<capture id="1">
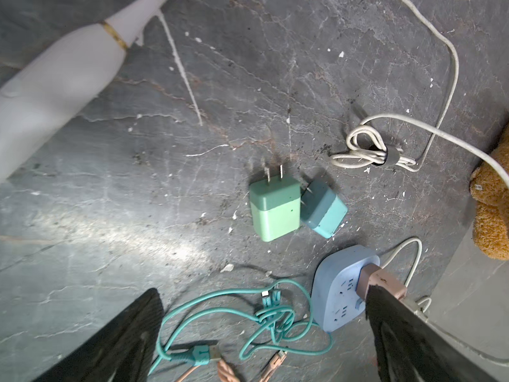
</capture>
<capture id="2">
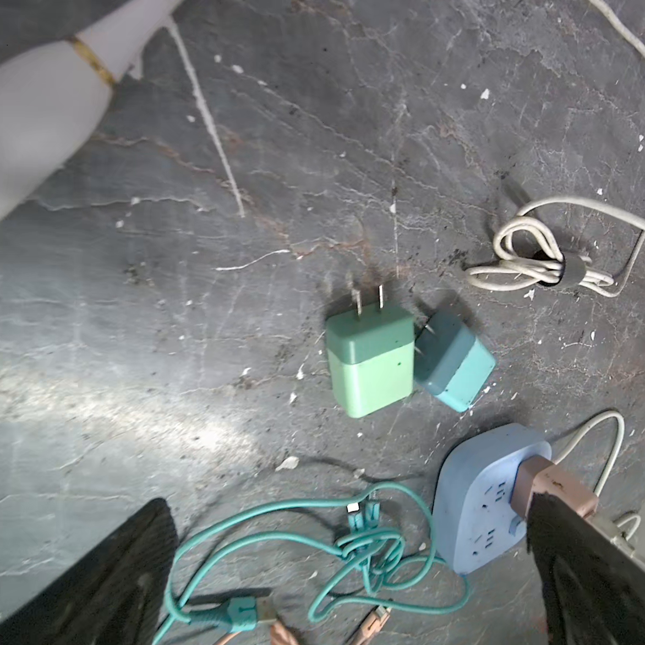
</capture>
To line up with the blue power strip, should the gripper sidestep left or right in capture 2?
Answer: Right
